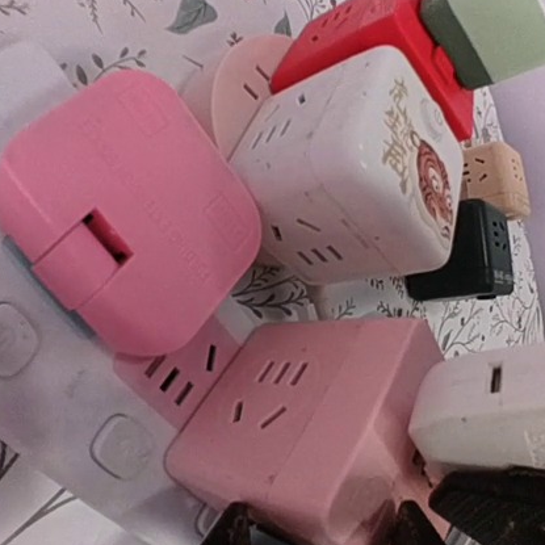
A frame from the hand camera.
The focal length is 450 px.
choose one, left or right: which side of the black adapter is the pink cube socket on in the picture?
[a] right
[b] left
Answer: b
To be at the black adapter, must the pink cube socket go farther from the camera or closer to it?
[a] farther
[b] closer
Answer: a
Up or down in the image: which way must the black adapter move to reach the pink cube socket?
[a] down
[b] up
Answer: a
